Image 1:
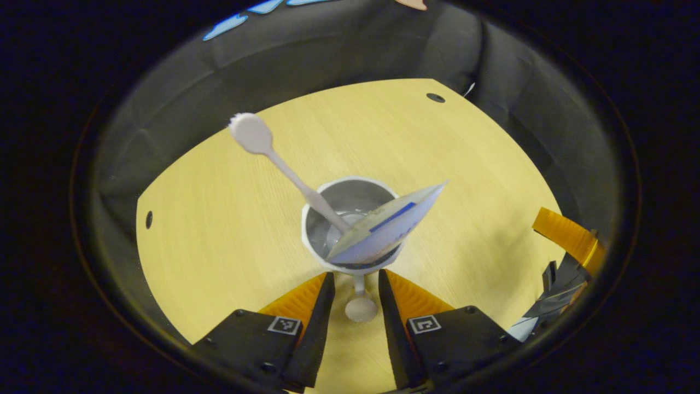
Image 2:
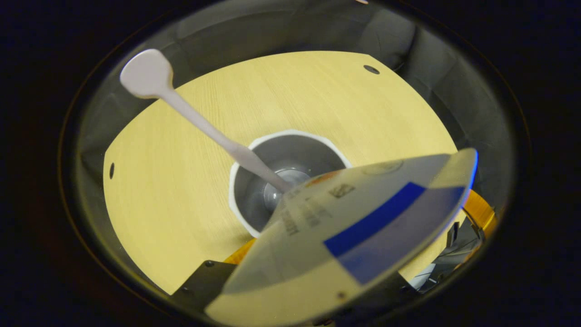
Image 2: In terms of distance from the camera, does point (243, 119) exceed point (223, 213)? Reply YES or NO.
YES
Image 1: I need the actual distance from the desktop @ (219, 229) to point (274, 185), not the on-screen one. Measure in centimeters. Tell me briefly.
Close to 13.7 centimetres.
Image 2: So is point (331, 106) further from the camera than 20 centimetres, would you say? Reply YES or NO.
YES
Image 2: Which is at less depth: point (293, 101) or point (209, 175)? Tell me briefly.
Point (209, 175) is closer.
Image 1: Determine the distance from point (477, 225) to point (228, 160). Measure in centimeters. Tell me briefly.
It comes to 50.7 centimetres.
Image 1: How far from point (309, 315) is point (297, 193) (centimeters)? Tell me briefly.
Around 21.0 centimetres, point to point.
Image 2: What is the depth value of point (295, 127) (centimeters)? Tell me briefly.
30.7 centimetres from the camera.
